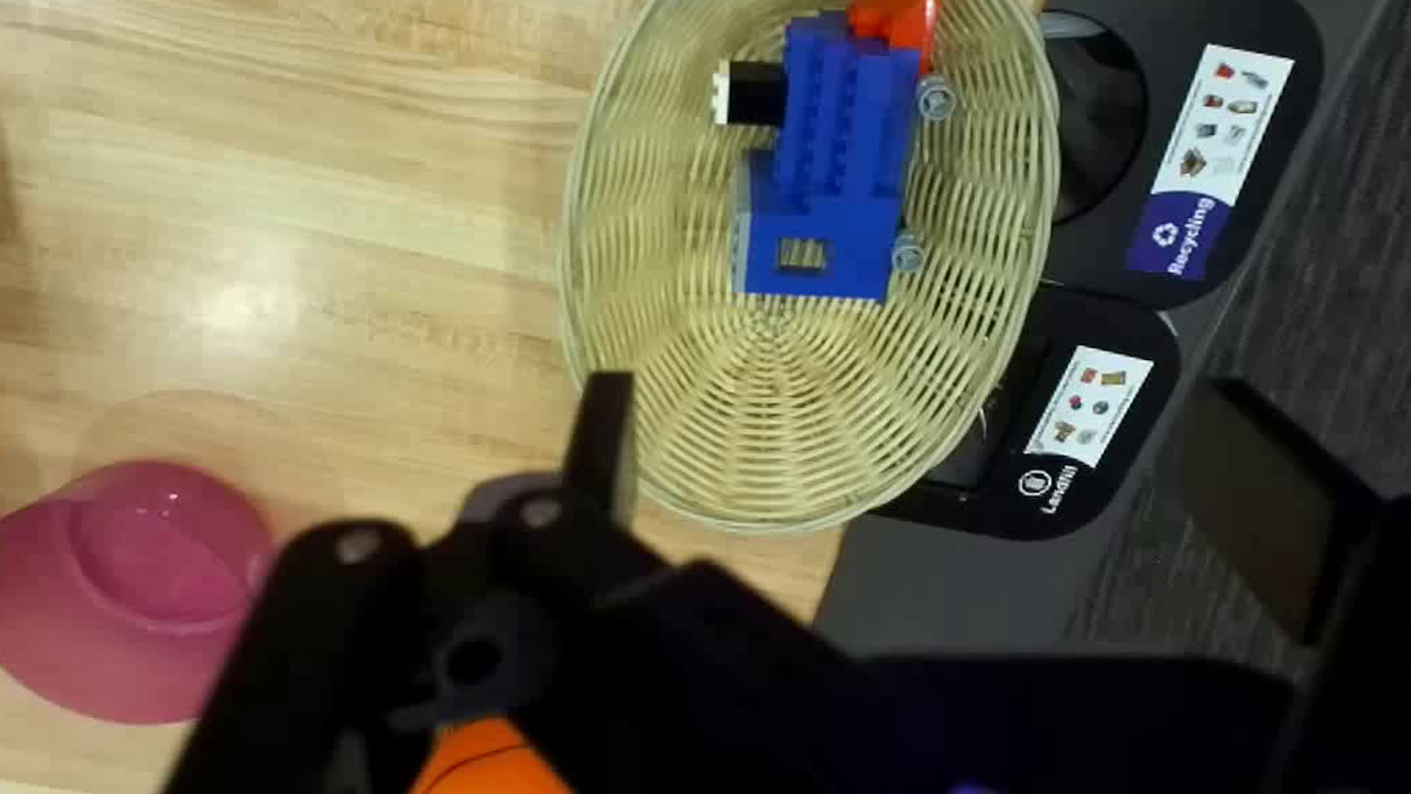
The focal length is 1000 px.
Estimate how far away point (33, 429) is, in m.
0.43
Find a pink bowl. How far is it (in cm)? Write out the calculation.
Position in the image: (126, 617)
Edges: (50, 701), (165, 462)
Apparent span = sqrt((165 - 50)^2 + (701 - 462)^2) = 265 px
True span ≈ 11.3 cm
Distance = focal length * true span / apparent span = 1000 * 11.3 / 265 = 42.6 cm
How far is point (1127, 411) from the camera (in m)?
0.98
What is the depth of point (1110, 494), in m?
1.03
